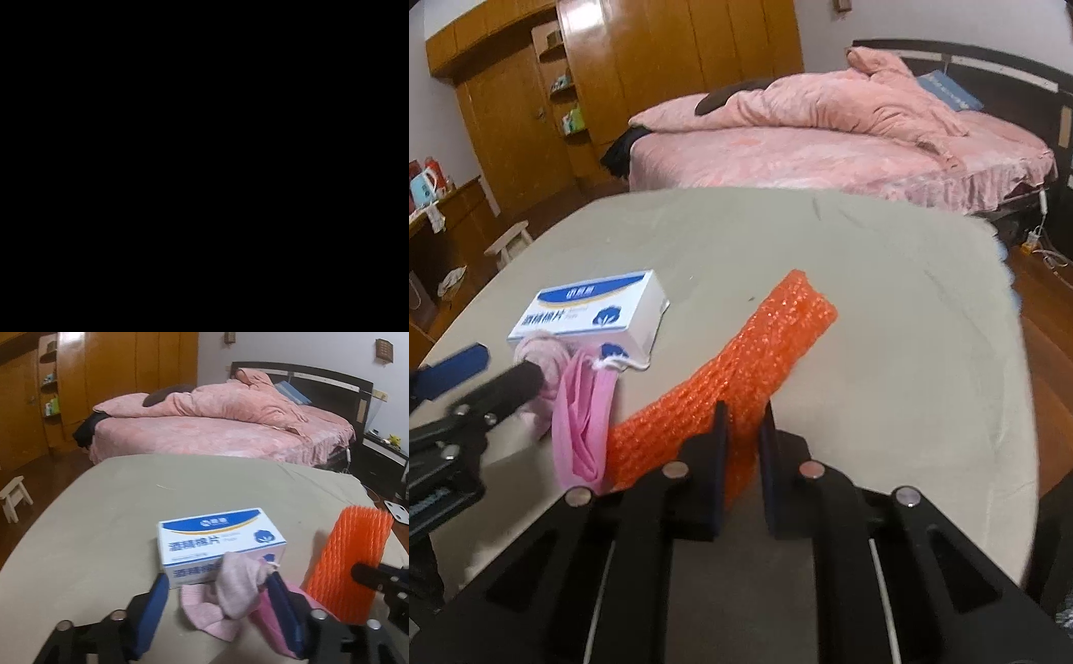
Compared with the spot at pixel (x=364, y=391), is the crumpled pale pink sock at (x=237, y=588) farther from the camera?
No.
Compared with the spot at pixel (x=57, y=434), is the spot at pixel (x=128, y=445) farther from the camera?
No.
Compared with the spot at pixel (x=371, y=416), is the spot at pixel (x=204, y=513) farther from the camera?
No.
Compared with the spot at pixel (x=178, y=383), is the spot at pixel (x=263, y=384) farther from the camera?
No.
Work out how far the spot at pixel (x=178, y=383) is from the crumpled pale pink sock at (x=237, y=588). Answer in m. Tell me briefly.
3.6 m or so.
